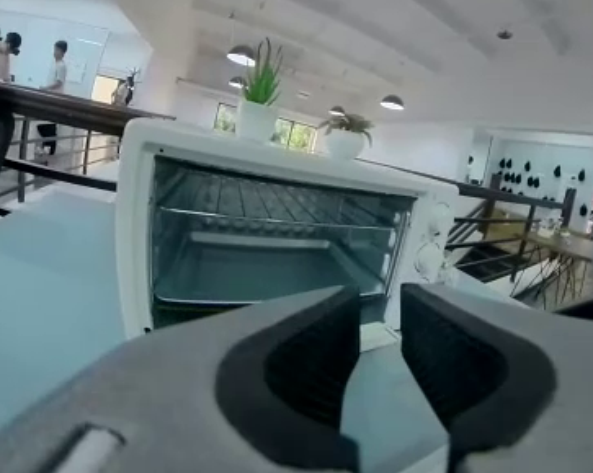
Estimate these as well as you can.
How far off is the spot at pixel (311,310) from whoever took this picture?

The camera is 0.09 metres from the spot at pixel (311,310).

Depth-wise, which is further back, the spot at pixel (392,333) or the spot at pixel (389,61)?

That would be the spot at pixel (389,61).

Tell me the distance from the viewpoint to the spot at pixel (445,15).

Roughly 2.22 metres from the viewpoint.

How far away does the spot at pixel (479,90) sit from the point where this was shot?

The depth is 3.25 metres.

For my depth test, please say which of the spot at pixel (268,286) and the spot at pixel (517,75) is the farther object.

The spot at pixel (517,75) is farther.

